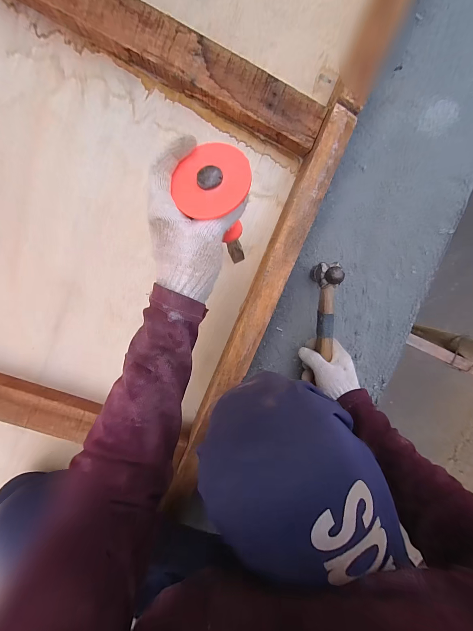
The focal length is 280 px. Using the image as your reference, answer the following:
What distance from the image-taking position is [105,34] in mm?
353

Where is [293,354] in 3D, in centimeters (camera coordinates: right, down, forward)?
(11.2, 7.6, 54.1)

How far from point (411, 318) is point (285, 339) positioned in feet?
0.773

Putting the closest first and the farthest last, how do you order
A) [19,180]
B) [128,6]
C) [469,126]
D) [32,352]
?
[128,6] → [19,180] → [32,352] → [469,126]

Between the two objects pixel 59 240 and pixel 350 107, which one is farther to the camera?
pixel 59 240

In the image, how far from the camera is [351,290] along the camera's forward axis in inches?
20.55

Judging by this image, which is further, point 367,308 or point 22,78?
point 367,308

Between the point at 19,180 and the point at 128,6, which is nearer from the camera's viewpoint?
the point at 128,6

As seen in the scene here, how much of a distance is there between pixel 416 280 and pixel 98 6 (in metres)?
0.618

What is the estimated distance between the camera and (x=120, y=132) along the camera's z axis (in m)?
0.400

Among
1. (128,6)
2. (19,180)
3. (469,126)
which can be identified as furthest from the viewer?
(469,126)

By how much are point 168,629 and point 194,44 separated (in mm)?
609

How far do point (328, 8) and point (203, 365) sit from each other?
576mm

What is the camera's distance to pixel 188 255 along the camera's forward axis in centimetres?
25.4

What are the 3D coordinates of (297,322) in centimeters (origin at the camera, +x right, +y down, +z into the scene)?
(11.8, 1.4, 53.5)

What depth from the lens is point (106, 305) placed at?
0.441 m

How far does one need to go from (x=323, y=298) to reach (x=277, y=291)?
0.309 feet

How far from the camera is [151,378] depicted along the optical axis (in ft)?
0.884

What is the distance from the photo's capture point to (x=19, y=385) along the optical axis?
0.427 m

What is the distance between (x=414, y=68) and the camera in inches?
18.84

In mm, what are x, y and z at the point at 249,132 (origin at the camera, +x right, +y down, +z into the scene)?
(19, -274, 416)

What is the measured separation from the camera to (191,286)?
0.860ft

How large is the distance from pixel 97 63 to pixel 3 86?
0.128m
